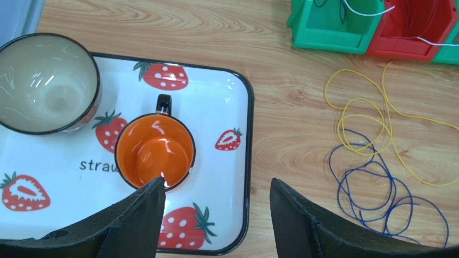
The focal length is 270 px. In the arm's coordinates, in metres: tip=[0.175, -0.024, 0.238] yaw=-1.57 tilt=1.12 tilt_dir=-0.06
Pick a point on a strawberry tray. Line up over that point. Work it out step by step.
Strawberry tray: at (242, 155)
Spot straight below the gripper: (198, 205)
Error right in the picture: about 0.062 m
Error up in the picture: about 0.072 m
Picture right, in the arm's axes = (cos(yaw), sin(yaw)) = (cos(-1.57), sin(-1.57)) = (0.001, -1.000)
Picture up, in the arm's axes = (-sin(yaw), cos(yaw)) = (1.000, 0.001)
Move = error right * picture right + error up * picture up = 0.062 * (0.001, -1.000) + 0.072 * (1.000, 0.001) = (0.072, -0.062) m
New position = tip + move = (0.175, -0.024) + (0.072, -0.062) = (0.247, -0.086) m
Distance to move = sqrt(0.072^2 + (-0.062)^2) = 0.095 m
Lined up before the move (within 0.02 m)? 0.095 >= 0.02, so no
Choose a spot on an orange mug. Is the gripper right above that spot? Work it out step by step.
Orange mug: at (154, 152)
Spot straight below the gripper: (198, 205)
Error right in the picture: about -0.062 m
Error up in the picture: about 0.070 m
Picture right, in the arm's axes = (cos(yaw), sin(yaw)) = (cos(-1.57), sin(-1.57)) = (0.001, -1.000)
Picture up, in the arm's axes = (-sin(yaw), cos(yaw)) = (1.000, 0.001)
Move = error right * picture right + error up * picture up = -0.062 * (0.001, -1.000) + 0.070 * (1.000, 0.001) = (0.070, 0.062) m
New position = tip + move = (0.175, -0.024) + (0.070, 0.062) = (0.245, 0.038) m
Distance to move = sqrt(0.070^2 + 0.062^2) = 0.094 m
Lined up (within 0.02 m)? 0.094 >= 0.02, so no
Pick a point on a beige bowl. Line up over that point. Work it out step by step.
Beige bowl: at (40, 84)
Spot straight below the gripper: (198, 205)
Error right in the picture: about -0.213 m
Error up in the picture: about 0.151 m
Picture right, in the arm's axes = (cos(yaw), sin(yaw)) = (cos(-1.57), sin(-1.57)) = (0.001, -1.000)
Picture up, in the arm's axes = (-sin(yaw), cos(yaw)) = (1.000, 0.001)
Move = error right * picture right + error up * picture up = -0.213 * (0.001, -1.000) + 0.151 * (1.000, 0.001) = (0.151, 0.213) m
New position = tip + move = (0.175, -0.024) + (0.151, 0.213) = (0.326, 0.189) m
Distance to move = sqrt(0.151^2 + 0.213^2) = 0.261 m
Lined up before the move (within 0.02 m)? 0.261 >= 0.02, so no
